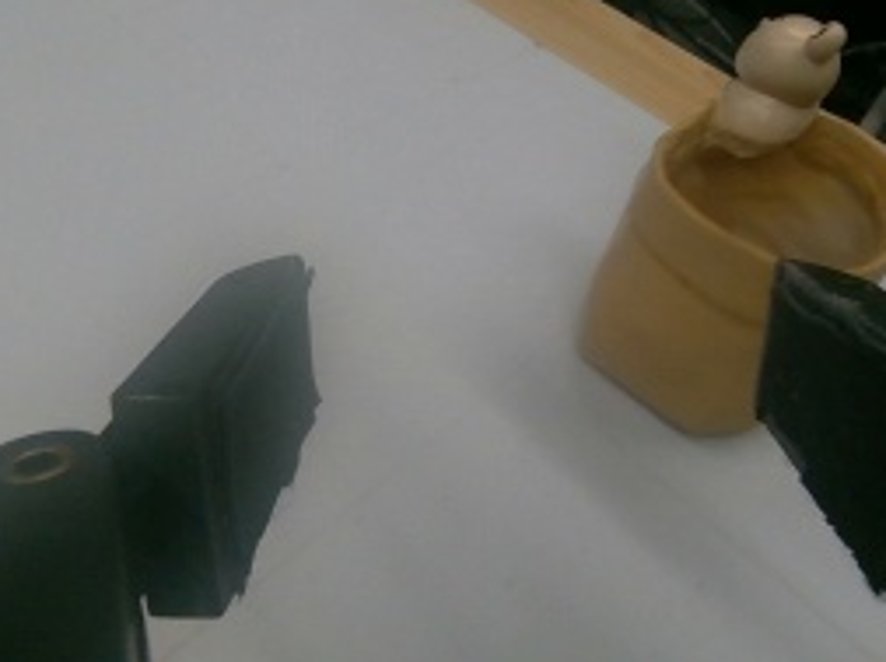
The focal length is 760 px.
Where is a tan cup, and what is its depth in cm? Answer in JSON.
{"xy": [814, 201], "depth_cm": 22.2}
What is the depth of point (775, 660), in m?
0.192
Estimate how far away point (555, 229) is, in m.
0.284
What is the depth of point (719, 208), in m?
0.224
